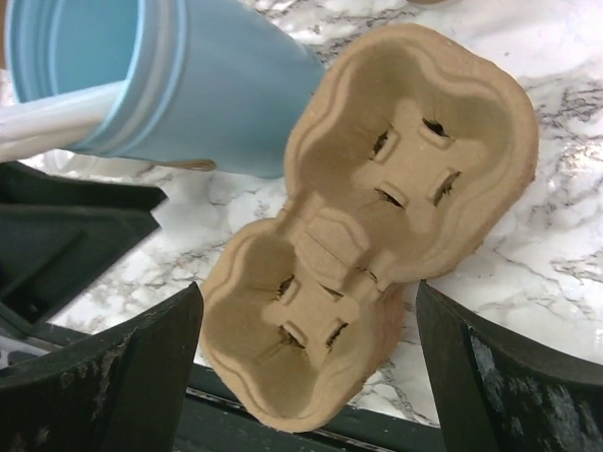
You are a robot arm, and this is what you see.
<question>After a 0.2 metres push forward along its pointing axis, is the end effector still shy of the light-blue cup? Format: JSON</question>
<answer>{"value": false}</answer>
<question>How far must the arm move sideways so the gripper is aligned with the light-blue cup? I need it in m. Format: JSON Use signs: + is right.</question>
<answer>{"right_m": -0.043}</answer>
